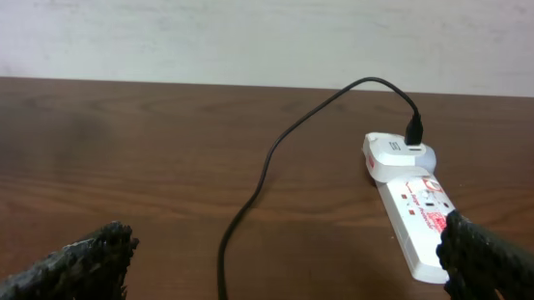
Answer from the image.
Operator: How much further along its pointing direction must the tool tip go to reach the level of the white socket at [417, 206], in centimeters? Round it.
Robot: 18cm
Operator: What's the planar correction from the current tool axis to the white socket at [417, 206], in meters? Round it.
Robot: 0.14m right / 0.12m down
